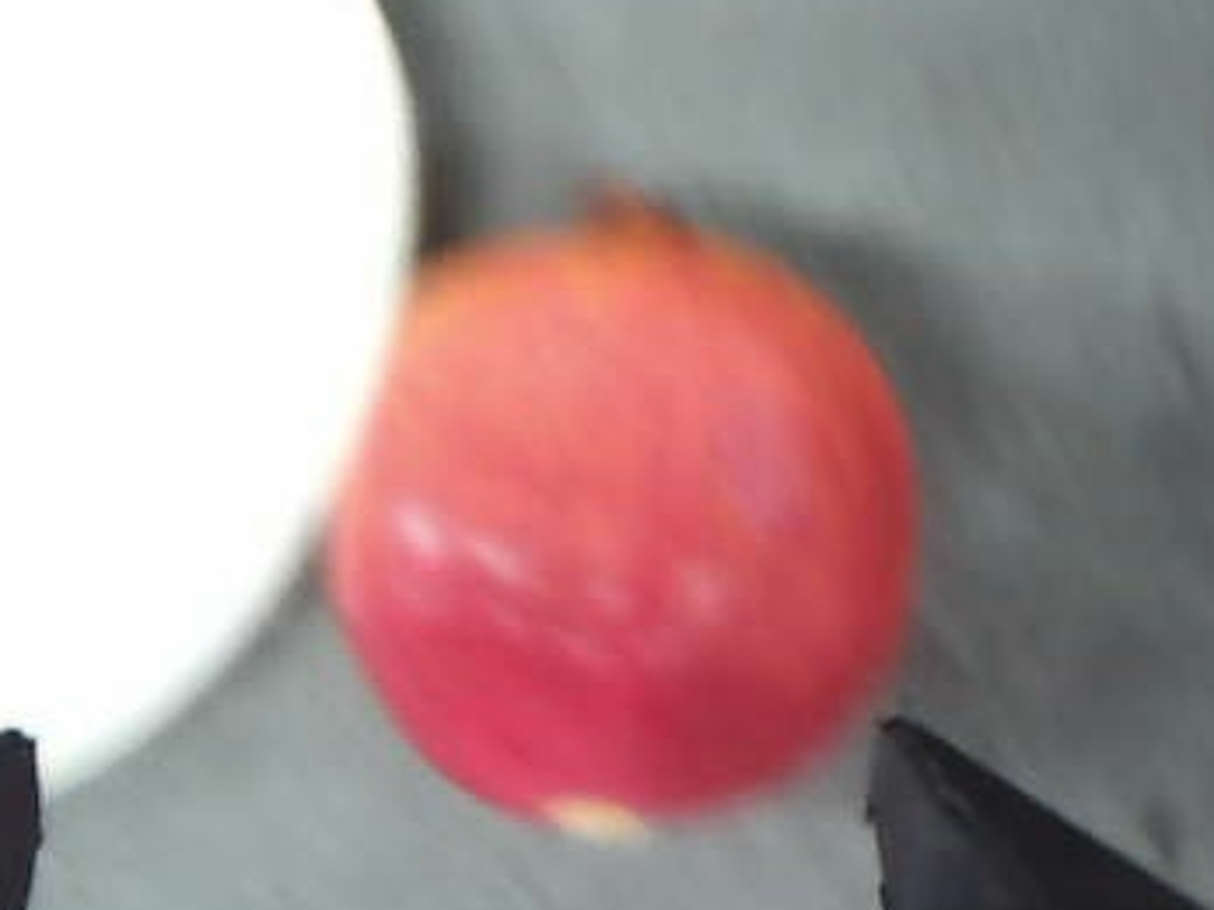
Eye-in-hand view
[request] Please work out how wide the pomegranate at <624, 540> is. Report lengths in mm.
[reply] 70 mm
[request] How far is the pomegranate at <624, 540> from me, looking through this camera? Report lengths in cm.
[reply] 18.0 cm
